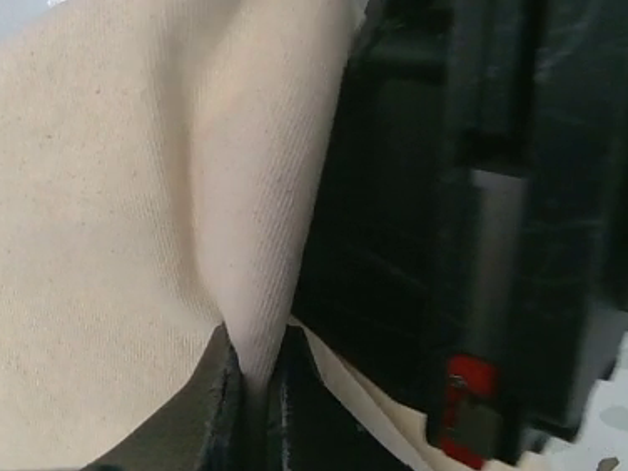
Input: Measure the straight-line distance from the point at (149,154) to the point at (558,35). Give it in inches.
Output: 4 inches
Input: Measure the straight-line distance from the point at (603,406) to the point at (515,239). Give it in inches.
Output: 6 inches
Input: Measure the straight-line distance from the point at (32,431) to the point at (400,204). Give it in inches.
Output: 6 inches
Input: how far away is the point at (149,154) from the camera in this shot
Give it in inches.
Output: 6 inches
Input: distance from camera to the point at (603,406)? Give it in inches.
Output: 9 inches
